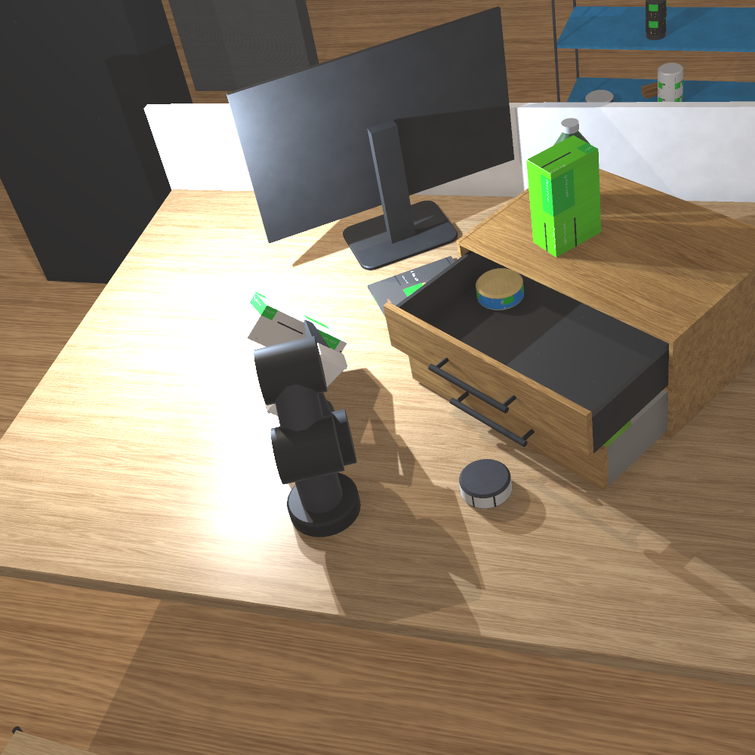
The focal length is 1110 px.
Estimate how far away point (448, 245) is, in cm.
236.0
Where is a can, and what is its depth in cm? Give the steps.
Pixel: (500, 289)
Endpoints: (476, 289), (523, 289)
Apparent span = 523 − 476 = 47 px
Real span ≈ 8.4 cm
Depth = focal length × real span / apparent span = 1110 × 8.4 / 47 = 198.4 cm
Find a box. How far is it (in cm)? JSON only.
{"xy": [279, 324], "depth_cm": 197.3}
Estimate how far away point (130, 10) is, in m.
3.240
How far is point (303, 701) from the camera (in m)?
2.653
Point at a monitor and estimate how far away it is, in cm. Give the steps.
Pixel: (378, 136)
Endpoints: (255, 195), (509, 114)
Apparent span = √((509 − 255)² + (195 − 114)²) = 267 px
Real span ≈ 55.6 cm
Depth = focal length × real span / apparent span = 1110 × 55.6 / 267 = 231.1 cm
